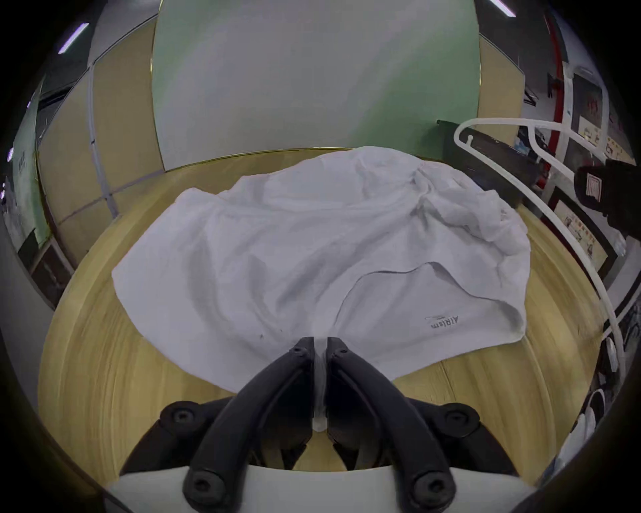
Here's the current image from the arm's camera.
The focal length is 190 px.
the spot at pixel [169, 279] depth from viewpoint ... 14.4 cm
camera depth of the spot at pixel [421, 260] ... 16.6 cm
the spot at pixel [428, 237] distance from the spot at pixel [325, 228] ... 11.5 cm
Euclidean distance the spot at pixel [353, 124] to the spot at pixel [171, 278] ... 58.5 cm
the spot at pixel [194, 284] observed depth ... 14.3 cm
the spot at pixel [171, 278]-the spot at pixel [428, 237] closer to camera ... the spot at pixel [171, 278]
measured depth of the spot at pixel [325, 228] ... 19.2 cm
